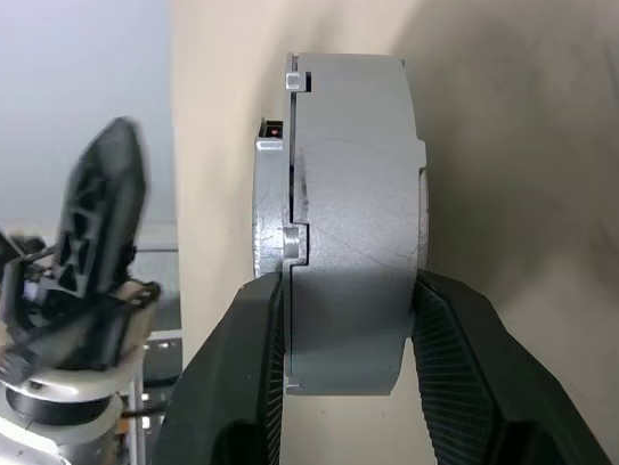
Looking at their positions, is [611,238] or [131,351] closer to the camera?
[611,238]

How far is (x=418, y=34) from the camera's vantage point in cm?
15.1

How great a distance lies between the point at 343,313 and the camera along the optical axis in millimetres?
89

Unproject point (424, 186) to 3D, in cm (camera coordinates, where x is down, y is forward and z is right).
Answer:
(-0.9, 9.1, 2.3)

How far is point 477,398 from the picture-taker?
2.54 inches

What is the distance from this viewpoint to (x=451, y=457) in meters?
0.073

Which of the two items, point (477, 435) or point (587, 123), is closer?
point (477, 435)

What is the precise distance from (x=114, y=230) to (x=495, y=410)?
15.1 centimetres

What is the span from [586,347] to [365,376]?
0.049m

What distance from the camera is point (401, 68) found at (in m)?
0.102

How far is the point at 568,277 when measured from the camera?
0.103 meters

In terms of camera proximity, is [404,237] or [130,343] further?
[130,343]

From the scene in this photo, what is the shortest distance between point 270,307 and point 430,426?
37 millimetres

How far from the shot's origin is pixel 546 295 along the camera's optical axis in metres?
0.108

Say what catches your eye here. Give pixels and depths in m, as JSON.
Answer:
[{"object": "lid", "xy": [271, 206], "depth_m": 0.095}, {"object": "motor housing", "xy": [355, 225], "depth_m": 0.087}]

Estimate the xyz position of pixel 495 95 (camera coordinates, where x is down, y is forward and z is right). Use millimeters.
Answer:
(-37, 121, 49)

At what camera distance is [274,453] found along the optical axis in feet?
0.221

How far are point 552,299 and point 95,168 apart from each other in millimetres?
154
